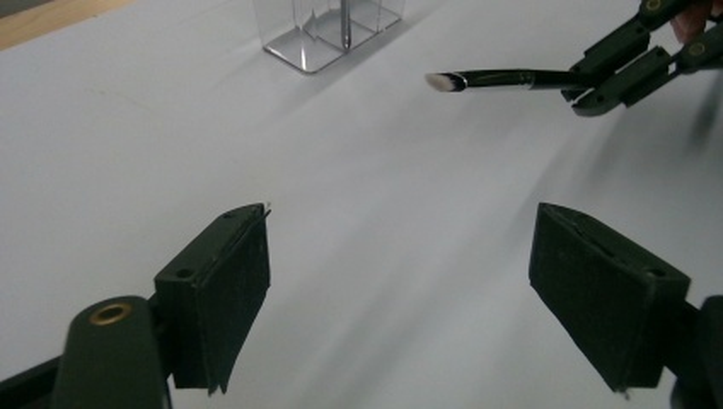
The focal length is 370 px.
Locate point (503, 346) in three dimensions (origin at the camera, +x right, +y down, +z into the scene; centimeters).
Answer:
(6.7, 6.8, 17.5)

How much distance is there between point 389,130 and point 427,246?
92mm

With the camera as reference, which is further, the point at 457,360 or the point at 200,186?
the point at 200,186

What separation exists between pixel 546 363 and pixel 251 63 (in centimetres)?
28.1

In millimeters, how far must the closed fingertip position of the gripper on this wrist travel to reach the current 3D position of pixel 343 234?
95

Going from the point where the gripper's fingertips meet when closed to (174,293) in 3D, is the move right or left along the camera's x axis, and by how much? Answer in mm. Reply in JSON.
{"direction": "left", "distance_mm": 42}

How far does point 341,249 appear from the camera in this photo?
0.201 meters

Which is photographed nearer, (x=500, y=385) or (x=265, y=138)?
(x=500, y=385)

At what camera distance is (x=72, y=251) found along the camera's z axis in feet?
0.628

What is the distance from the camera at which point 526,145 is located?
255 mm

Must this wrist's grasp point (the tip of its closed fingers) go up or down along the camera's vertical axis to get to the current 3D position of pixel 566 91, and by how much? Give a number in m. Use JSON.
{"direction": "up", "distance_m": 0.062}

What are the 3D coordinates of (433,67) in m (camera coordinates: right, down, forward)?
(0.059, -0.112, 0.302)

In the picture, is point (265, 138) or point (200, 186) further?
point (265, 138)

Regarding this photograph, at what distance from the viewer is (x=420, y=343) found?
0.174 metres

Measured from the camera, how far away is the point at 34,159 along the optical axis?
225 millimetres

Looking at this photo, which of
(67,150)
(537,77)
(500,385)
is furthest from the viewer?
(67,150)

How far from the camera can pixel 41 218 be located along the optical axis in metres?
0.201

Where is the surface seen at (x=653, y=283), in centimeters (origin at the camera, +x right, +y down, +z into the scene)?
(4.9, 1.3, 6.1)

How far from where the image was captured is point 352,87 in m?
0.281

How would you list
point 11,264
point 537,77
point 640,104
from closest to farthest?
point 537,77 < point 11,264 < point 640,104

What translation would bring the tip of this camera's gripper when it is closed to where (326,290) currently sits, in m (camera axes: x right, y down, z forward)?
(-0.027, 0.036, 0.073)

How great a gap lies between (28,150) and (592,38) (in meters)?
0.455

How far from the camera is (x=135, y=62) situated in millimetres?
285

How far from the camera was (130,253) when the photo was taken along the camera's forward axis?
192mm

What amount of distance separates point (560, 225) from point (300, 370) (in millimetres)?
128

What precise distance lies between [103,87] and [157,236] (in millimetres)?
144

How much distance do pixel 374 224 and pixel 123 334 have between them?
0.161m
